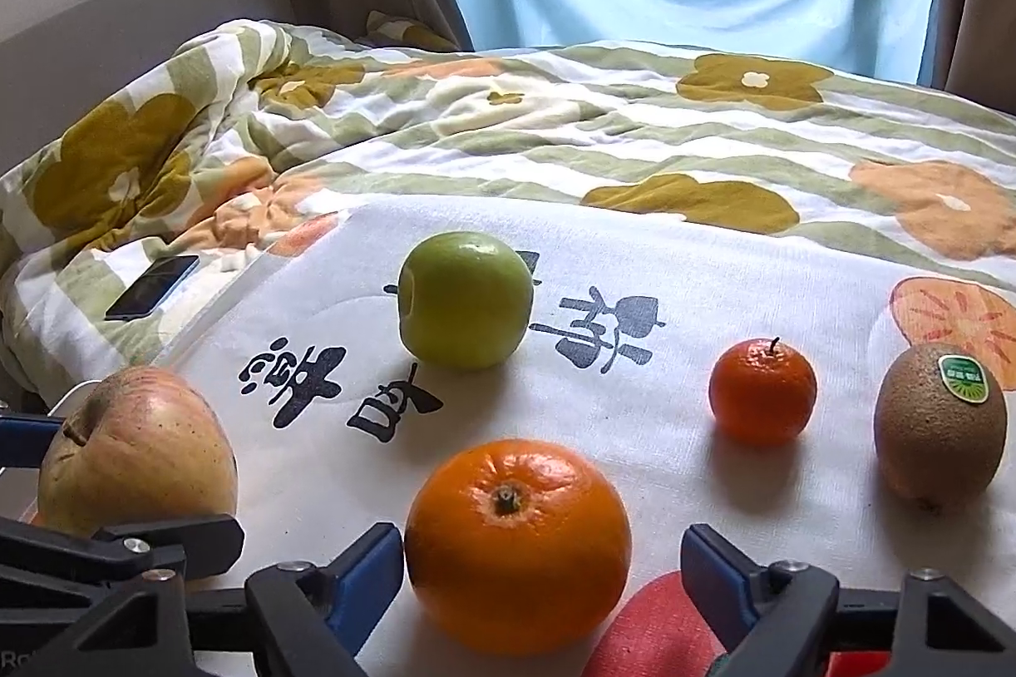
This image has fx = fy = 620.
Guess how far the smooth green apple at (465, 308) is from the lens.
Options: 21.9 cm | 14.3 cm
21.9 cm

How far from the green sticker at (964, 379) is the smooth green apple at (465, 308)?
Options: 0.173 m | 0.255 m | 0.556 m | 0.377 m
0.173 m

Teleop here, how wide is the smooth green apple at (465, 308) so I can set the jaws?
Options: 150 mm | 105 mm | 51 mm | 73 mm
51 mm

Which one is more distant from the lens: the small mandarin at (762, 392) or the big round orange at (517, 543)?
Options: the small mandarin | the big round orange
the small mandarin

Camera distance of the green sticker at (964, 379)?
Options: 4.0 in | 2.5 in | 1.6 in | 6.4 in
6.4 in

